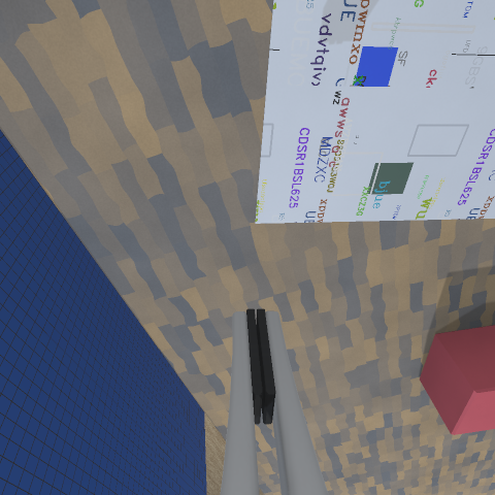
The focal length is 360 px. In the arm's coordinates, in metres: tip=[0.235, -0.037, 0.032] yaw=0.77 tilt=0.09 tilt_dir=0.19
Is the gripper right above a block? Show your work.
Block: pixel (491, 377)
Spot straight below the gripper: (228, 181)
Gap right in the picture ≈ 0.160 m
Gap up in the picture ≈ -0.121 m
Picture right, in the arm's axes = (cos(yaw), sin(yaw)) = (cos(0.77), sin(0.77)) = (0.718, 0.696)
Picture up, in the arm's axes = (-sin(yaw), cos(yaw)) = (-0.696, 0.718)
Move = gap right × picture right + gap up × picture up = 0.160 × (0.718, 0.696) + (-0.121) × (-0.696, 0.718) = (0.199, 0.024) m
Goal = tip + move = (0.235, -0.037) + (0.199, 0.024) = (0.434, -0.013) m
Distance to move = √(0.199² + 0.024²) = 0.200 m
Lined up (within 0.02 m)? 0.200 ≥ 0.02, so no
